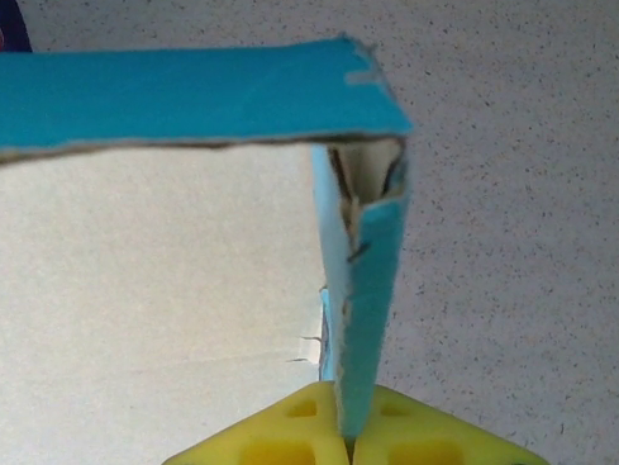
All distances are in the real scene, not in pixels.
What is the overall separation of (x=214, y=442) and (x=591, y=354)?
40.2 centimetres

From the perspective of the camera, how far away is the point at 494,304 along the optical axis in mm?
380

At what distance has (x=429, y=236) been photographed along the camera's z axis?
1.257 ft

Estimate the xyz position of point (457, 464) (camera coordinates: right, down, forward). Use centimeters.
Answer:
(2.1, 3.2, 6.7)

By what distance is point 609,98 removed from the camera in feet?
1.45

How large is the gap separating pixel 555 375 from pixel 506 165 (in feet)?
0.57

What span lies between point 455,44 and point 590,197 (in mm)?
179

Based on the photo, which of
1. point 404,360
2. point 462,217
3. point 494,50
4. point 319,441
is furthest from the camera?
point 494,50

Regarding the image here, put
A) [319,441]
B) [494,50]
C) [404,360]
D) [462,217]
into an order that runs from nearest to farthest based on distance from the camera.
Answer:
1. [319,441]
2. [404,360]
3. [462,217]
4. [494,50]

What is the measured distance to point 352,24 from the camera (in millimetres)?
412

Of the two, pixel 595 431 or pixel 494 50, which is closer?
pixel 595 431

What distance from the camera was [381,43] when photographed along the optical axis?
413mm

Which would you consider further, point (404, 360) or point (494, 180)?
point (494, 180)

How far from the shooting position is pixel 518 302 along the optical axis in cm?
38.4

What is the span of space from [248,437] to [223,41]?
36.9 centimetres

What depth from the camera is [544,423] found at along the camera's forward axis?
1.202ft

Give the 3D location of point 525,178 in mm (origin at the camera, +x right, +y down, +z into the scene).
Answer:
(184, -46, 409)

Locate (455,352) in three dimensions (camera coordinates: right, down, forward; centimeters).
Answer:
(11.0, 9.1, 36.7)

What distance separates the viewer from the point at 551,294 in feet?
1.28

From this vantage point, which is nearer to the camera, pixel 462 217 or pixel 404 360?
pixel 404 360

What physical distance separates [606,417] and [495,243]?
16.3cm

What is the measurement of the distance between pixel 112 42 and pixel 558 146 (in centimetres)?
37.4

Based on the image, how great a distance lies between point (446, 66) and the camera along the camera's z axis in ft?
1.37
